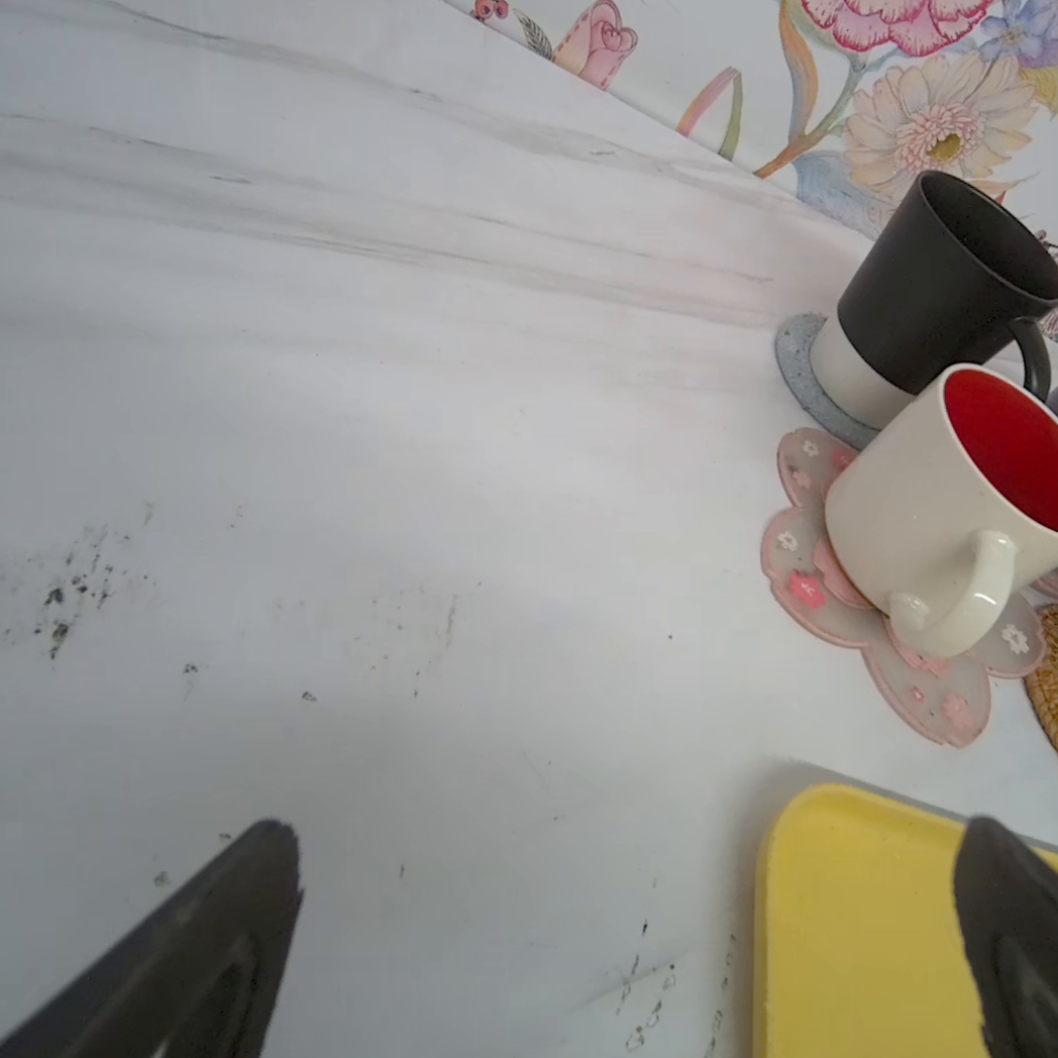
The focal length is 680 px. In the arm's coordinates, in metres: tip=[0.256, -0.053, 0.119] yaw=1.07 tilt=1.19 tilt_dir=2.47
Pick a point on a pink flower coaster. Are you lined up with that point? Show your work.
Pink flower coaster: at (936, 696)
Spot straight below the gripper: (450, 967)
Gap right in the image: about 0.195 m
Gap up in the image: about 0.098 m
Image right, in the arm's axes = (cos(yaw), sin(yaw)) = (cos(1.07), sin(1.07)) = (0.480, 0.877)
Image up, in the arm's axes = (-sin(yaw), cos(yaw)) = (-0.877, 0.480)
Move = gap right * image right + gap up * image up = 0.195 * (0.480, 0.877) + 0.098 * (-0.877, 0.480) = (0.008, 0.218) m
New position = tip + move = (0.256, -0.053) + (0.008, 0.218) = (0.264, 0.165) m
Distance to move = sqrt(0.008^2 + 0.218^2) = 0.218 m
Lined up (within 0.02 m)? 0.218 >= 0.02, so no
